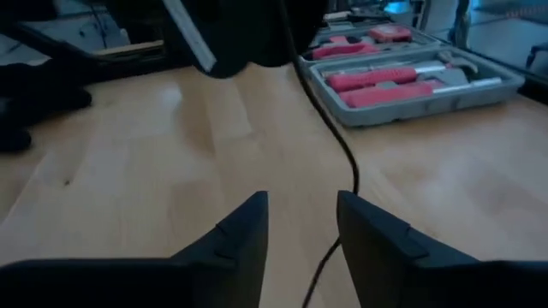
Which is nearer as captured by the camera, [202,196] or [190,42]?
[190,42]

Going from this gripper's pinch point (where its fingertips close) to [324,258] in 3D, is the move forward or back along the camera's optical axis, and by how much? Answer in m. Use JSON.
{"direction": "forward", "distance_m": 0.066}

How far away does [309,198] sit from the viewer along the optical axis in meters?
0.215

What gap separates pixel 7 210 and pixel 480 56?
1.738 ft

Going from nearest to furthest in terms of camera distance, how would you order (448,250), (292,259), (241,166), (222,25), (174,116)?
1. (448,250)
2. (222,25)
3. (292,259)
4. (241,166)
5. (174,116)

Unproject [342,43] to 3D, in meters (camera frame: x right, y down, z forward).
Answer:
(0.101, -0.171, 0.425)

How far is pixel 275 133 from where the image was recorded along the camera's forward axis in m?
0.288

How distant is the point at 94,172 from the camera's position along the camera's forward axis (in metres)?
0.262

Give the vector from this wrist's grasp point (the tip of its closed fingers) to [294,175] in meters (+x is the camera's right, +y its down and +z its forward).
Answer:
(0.005, -0.001, 0.127)

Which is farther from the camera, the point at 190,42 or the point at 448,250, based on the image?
the point at 190,42

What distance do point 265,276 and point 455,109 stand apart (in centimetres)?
26.0

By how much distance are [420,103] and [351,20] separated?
0.332 m

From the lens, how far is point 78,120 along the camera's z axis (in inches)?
13.56

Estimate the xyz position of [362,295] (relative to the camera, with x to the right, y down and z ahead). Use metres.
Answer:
(0.026, 0.042, 0.083)

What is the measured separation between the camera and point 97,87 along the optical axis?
0.419 meters

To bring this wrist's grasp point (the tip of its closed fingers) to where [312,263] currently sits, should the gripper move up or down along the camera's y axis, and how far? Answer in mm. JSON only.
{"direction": "down", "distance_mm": 49}

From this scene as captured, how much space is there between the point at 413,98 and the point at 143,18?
241mm

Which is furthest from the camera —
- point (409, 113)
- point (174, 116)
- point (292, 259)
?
point (174, 116)

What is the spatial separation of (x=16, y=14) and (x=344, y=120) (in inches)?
9.60

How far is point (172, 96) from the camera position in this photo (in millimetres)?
376

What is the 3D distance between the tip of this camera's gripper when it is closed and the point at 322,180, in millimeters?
124

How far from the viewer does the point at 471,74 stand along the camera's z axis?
31.9 cm

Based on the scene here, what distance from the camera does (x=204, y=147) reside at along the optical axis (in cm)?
27.9

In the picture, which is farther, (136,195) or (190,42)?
(136,195)

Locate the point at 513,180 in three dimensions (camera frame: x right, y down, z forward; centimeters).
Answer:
(18.4, 2.0, 21.5)

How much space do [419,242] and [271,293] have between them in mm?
119

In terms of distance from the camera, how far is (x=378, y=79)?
323 mm
